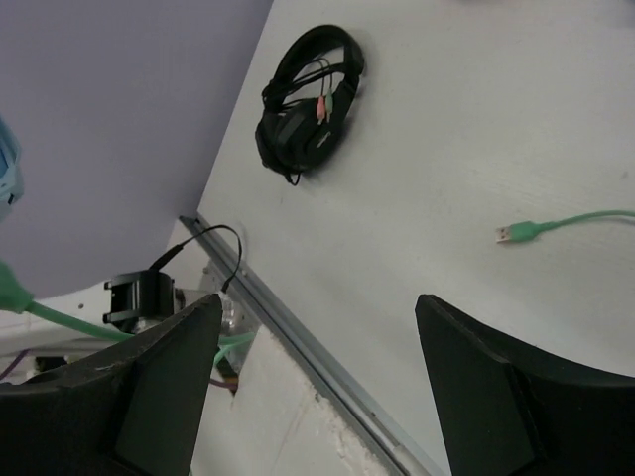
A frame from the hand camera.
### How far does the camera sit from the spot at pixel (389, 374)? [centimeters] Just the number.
37.3

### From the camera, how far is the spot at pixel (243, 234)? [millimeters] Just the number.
620

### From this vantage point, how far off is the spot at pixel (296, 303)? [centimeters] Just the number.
49.4

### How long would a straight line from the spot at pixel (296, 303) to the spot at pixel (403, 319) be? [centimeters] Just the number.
16.4

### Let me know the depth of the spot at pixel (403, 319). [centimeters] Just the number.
37.3

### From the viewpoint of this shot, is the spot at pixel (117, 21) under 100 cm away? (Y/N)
Y.

